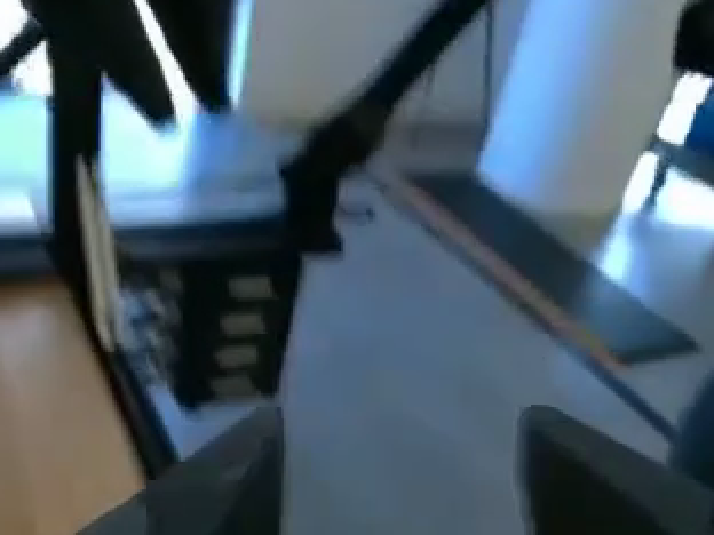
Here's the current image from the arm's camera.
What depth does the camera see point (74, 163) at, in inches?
23.3
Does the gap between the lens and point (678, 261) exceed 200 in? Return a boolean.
false
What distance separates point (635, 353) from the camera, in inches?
90.0
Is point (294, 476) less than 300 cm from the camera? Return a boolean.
true
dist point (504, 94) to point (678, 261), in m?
0.960
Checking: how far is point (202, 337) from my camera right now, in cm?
72.3
